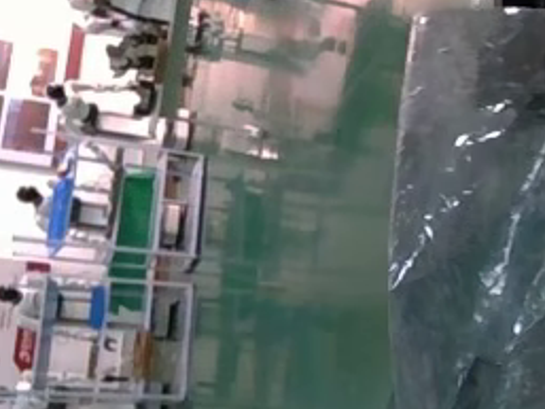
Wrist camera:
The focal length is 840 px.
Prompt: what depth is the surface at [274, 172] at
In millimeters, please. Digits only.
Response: 5051

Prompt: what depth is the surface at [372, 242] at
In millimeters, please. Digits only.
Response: 3456

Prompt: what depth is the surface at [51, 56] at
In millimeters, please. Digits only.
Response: 7582

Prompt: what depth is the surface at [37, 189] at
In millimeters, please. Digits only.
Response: 7088

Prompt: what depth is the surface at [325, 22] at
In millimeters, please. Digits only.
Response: 4388

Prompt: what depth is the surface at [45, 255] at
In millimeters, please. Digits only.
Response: 7271

